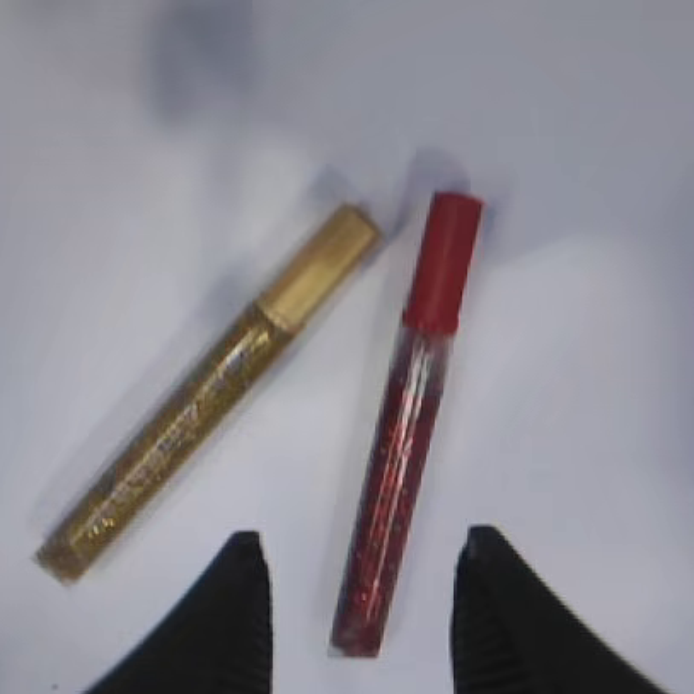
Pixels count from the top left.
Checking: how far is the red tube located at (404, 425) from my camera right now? 8.0in from the camera.
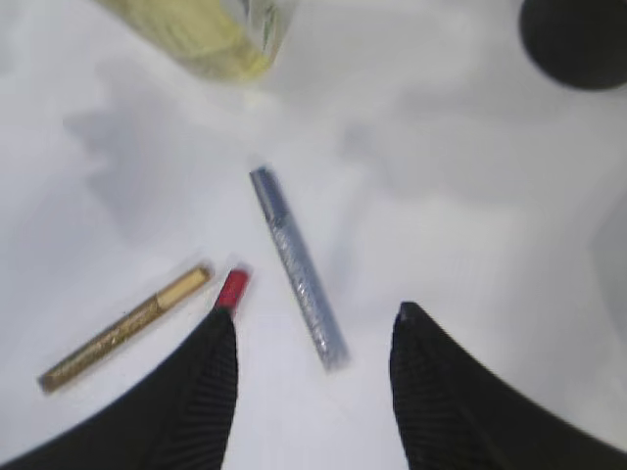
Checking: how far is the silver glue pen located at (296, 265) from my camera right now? 11.2in from the camera.
